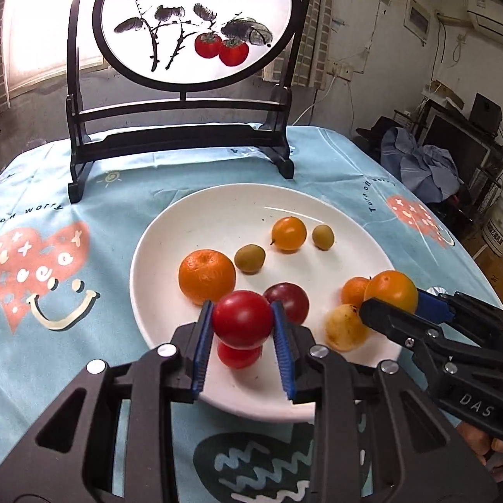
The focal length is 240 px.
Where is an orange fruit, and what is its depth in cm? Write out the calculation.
Location: (206, 274)
Endpoints: (178, 281), (234, 270)
Apparent size = √((234 - 178)² + (281 - 270)²) = 57 px
Physical size ≈ 4.5 cm
Distance = focal length · physical size / apparent size = 240 · 4.5 / 57 = 18.9 cm
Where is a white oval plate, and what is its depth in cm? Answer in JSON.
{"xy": [223, 219], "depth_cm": 26.7}
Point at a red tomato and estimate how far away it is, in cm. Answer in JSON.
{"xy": [242, 318], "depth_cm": 10.3}
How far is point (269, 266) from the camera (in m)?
0.238
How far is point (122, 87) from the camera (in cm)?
68.9
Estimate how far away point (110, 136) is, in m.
0.303
